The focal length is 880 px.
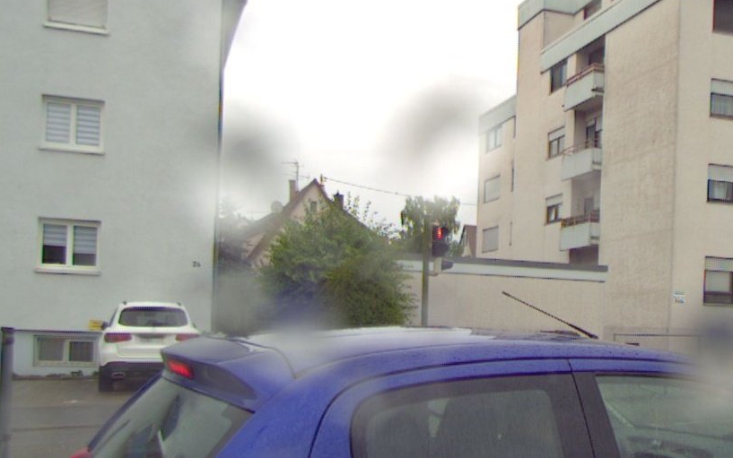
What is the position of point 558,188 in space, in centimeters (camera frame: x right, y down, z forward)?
(810, -163, 3676)

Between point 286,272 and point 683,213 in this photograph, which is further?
point 683,213

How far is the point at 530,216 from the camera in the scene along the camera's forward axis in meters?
39.4

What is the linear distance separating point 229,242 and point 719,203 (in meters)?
40.7

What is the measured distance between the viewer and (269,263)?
1832cm

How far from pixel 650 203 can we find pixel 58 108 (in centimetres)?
1878

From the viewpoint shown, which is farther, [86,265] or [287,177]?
[287,177]

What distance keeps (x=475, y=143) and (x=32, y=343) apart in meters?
35.8

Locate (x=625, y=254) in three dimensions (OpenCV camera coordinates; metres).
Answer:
(9.33, 0.84, 31.06)

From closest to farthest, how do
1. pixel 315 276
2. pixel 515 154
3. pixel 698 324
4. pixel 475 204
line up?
pixel 315 276 < pixel 698 324 < pixel 515 154 < pixel 475 204

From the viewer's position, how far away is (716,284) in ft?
95.1

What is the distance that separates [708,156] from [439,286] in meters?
14.2

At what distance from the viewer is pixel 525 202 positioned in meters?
40.1

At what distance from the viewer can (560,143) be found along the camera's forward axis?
36.2m

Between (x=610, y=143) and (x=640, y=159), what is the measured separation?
2.38m

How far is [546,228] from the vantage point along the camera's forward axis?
37577mm

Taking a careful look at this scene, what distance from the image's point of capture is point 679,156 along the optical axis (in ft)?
94.7

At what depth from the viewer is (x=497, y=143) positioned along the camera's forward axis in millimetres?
49163

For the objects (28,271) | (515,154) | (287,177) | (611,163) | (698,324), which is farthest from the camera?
(287,177)

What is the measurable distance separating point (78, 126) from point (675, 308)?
18.8 metres

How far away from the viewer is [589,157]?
3360 centimetres

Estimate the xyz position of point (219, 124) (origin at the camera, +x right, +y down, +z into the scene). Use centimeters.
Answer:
(-341, -235, 2173)

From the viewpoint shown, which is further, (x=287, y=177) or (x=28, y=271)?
(x=287, y=177)
